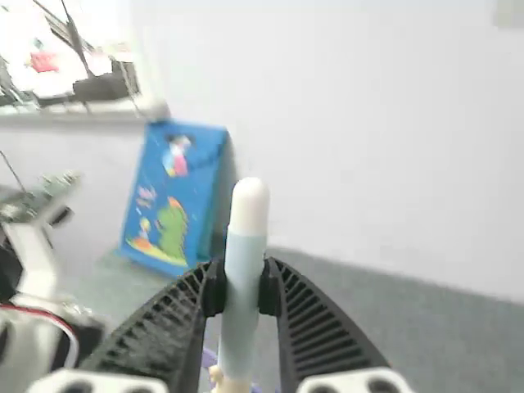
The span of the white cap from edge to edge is 0.012 metres.
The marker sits 0.120 metres from the camera.
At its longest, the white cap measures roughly 0.019 metres.
